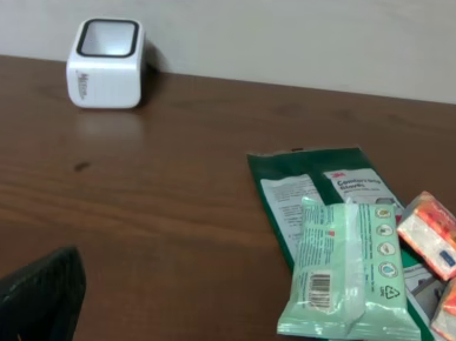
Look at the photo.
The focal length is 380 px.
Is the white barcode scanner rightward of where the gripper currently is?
no
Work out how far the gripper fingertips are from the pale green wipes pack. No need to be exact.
7 inches
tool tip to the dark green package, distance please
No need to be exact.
12 inches
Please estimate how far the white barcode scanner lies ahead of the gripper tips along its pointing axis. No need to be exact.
15 inches
